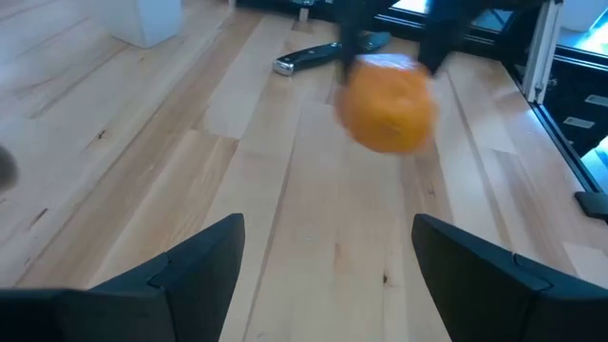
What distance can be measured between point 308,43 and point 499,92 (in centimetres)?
25.7

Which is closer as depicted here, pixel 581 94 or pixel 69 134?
pixel 69 134

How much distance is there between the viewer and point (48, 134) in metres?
0.23

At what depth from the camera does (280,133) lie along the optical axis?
273 millimetres

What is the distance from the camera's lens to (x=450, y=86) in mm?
385

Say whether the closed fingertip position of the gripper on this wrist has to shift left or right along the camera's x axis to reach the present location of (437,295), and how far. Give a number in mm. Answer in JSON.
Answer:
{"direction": "right", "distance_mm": 29}

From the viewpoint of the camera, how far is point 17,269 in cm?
16.4

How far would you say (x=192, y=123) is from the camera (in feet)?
0.87

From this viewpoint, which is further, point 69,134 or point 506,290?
point 69,134

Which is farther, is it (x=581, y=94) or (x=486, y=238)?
(x=581, y=94)

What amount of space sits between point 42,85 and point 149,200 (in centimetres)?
16.9

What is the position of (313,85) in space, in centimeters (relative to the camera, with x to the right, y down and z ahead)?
(0.9, -9.7, 33.6)

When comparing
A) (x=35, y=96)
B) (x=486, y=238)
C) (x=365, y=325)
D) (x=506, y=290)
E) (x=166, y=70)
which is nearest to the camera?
(x=506, y=290)

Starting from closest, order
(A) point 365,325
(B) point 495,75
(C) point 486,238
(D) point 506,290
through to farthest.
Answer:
(D) point 506,290 → (A) point 365,325 → (C) point 486,238 → (B) point 495,75

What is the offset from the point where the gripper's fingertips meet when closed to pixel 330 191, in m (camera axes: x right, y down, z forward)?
(0.008, -0.006, 0.127)

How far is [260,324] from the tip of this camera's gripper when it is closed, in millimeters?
90

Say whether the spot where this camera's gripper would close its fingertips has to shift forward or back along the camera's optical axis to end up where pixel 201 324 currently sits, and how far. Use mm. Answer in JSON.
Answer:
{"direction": "back", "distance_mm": 38}

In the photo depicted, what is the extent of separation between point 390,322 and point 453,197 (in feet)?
0.41

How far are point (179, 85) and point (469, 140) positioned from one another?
296mm

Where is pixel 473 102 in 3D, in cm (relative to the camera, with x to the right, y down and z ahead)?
(20.2, -8.7, 36.8)

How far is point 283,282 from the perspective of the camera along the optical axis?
0.18 metres

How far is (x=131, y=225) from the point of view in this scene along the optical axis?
0.19 metres

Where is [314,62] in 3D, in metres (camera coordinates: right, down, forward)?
(0.010, -0.131, 0.360)

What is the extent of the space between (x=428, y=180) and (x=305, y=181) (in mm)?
108

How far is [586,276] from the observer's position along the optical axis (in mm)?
219

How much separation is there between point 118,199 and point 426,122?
0.20m

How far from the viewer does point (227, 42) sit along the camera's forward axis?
0.37 metres
